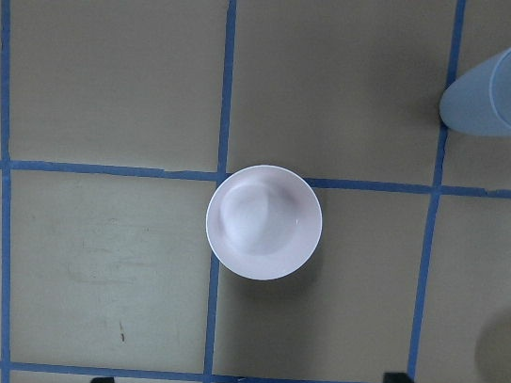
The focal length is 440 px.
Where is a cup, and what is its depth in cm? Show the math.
Location: (263, 216)
Edge pixels: (222, 263), (304, 181)
Size in pixels = sqrt((304 - 222)^2 + (263 - 181)^2) = 116 px
True size: about 12.0 cm
Depth = focal length * true size / size in pixels = 440 * 12.0 / 116 = 45.5 cm
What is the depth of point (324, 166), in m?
0.485
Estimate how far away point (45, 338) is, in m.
0.523
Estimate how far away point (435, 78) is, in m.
0.465
